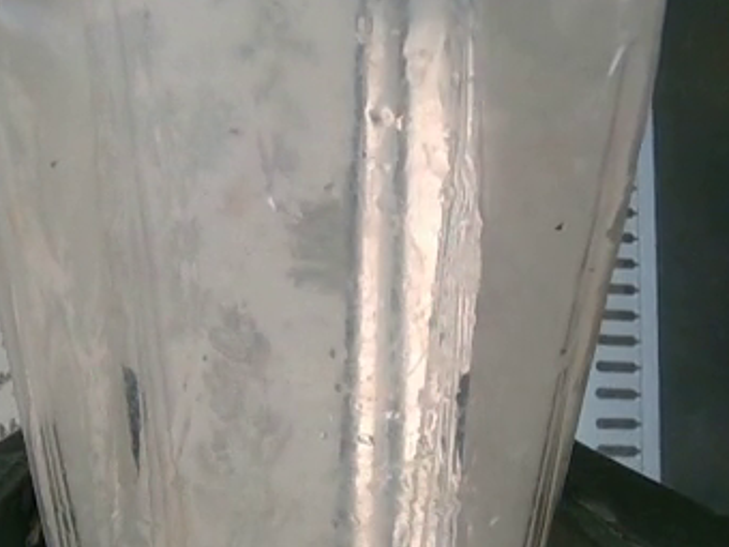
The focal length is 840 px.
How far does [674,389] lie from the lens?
0.36 metres

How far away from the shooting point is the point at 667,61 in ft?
1.25

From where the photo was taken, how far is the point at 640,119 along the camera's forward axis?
14.42 inches

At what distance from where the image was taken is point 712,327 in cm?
36.8

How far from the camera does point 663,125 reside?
0.38m

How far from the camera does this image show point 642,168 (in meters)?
0.37

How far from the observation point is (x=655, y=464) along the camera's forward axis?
1.163 feet
